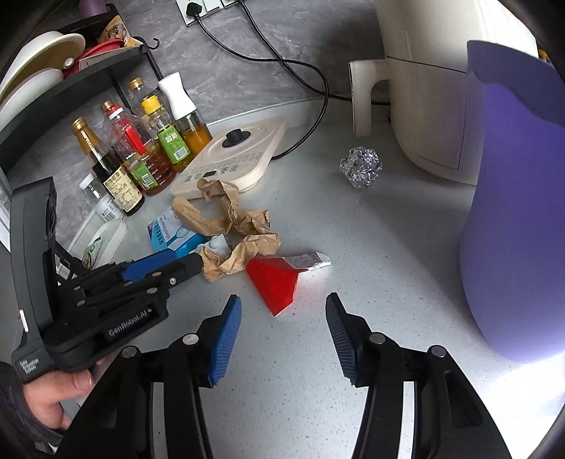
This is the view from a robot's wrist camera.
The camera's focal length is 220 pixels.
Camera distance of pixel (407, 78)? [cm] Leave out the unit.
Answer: 14.9
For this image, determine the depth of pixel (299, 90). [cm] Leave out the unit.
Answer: 34.5
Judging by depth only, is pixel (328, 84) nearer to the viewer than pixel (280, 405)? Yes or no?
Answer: no
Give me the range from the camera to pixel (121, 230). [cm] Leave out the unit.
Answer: 33.1
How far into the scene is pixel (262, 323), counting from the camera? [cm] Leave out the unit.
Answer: 16.5
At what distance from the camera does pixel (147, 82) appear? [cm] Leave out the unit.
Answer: 33.7
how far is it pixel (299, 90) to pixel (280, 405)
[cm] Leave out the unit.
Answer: 46.5
